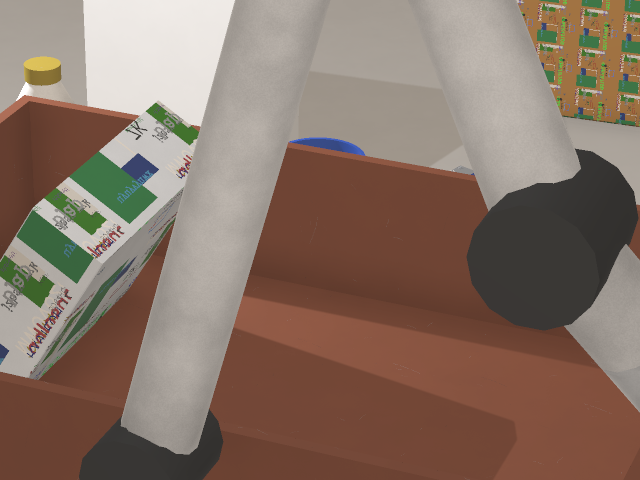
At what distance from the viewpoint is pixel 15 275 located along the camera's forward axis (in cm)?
152.9

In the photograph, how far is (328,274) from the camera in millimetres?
1748

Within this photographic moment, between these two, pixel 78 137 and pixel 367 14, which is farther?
pixel 367 14

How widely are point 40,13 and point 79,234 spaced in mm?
2648

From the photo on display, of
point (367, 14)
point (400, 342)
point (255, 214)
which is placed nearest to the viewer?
point (255, 214)

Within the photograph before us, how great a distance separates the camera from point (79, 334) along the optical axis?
65.37 inches

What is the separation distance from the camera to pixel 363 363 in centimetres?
165.4

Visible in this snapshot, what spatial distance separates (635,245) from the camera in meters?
1.64

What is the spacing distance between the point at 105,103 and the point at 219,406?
1.65 meters

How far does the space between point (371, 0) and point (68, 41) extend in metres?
0.59

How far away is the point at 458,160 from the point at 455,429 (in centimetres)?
200.0

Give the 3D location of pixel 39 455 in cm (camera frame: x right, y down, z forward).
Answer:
(-17.8, 13.6, 141.4)

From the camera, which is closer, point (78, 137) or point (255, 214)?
point (255, 214)

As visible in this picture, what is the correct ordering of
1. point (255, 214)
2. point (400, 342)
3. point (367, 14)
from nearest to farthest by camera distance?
1. point (255, 214)
2. point (400, 342)
3. point (367, 14)

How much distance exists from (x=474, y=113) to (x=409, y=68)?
289.6cm

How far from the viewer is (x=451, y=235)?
1691 millimetres

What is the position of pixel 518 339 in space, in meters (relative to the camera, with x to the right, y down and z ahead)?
(0.150, 0.075, 1.688)

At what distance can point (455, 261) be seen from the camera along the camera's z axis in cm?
169.9

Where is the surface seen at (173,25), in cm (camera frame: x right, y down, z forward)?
(-20.4, -29.9, 311.1)

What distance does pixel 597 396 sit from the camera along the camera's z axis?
1.62m

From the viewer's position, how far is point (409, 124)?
367.5 centimetres

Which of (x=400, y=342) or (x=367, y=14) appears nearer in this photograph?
(x=400, y=342)

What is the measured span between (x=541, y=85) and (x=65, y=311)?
1.969 feet
